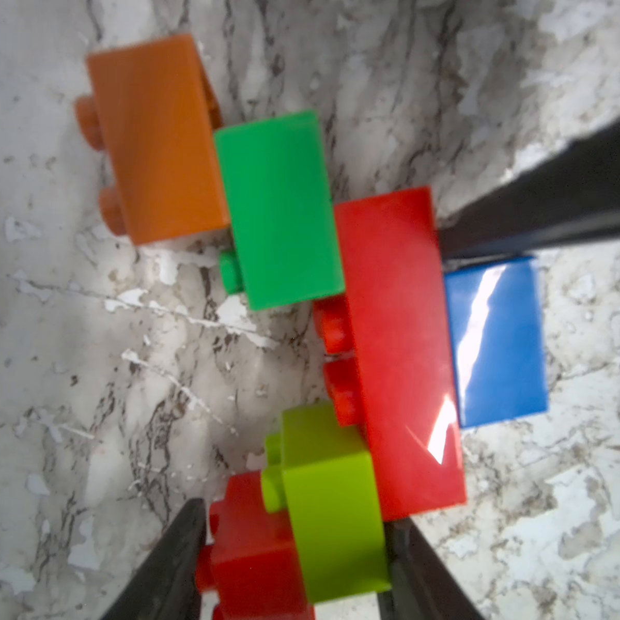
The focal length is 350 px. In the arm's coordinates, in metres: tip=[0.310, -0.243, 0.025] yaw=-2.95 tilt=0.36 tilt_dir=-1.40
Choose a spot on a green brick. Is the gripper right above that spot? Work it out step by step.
Green brick: pixel (318, 476)
Spot straight below the gripper: (287, 513)
Gap right in the picture ≈ 0.006 m
Gap up in the picture ≈ 0.022 m
Picture right, in the arm's axes = (cos(yaw), sin(yaw)) = (cos(-2.95), sin(-2.95)) = (-0.982, -0.190)
Picture up, in the arm's axes = (-sin(yaw), cos(yaw)) = (0.190, -0.982)
Move = gap right × picture right + gap up × picture up = 0.006 × (-0.982, -0.190) + 0.022 × (0.190, -0.982) = (-0.002, -0.023) m
Goal = tip + move = (0.310, -0.243) + (-0.002, -0.023) = (0.308, -0.266) m
Length of the move = √((-0.002)² + (-0.023)²) = 0.023 m
Lined up (within 0.02 m)? 0.023 ≥ 0.02, so no
